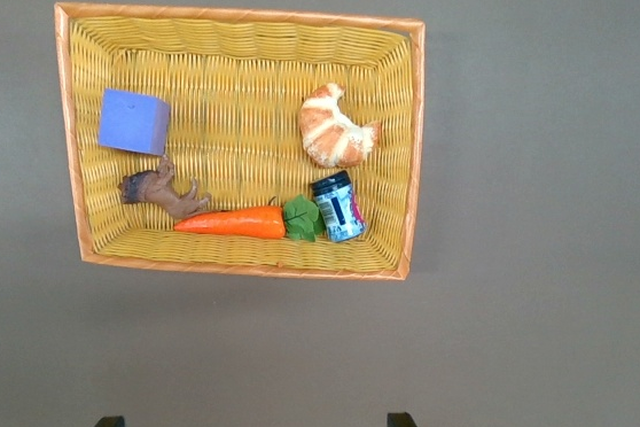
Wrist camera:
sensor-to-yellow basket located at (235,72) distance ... 533 mm.
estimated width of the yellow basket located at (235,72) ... 392 mm.
